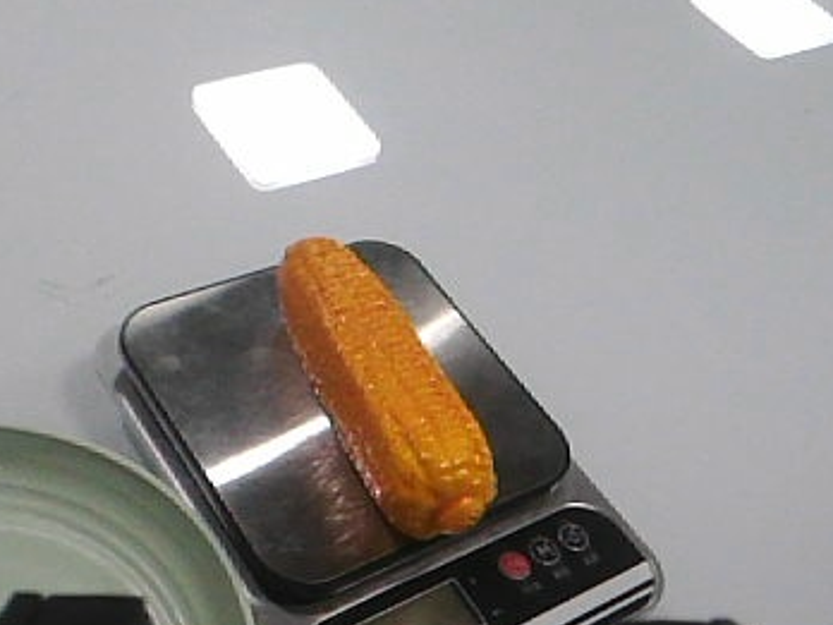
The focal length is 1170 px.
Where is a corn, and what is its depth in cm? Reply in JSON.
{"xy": [412, 434], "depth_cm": 38.6}
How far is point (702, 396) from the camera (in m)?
0.534
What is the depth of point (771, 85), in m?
0.718
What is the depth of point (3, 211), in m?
0.528
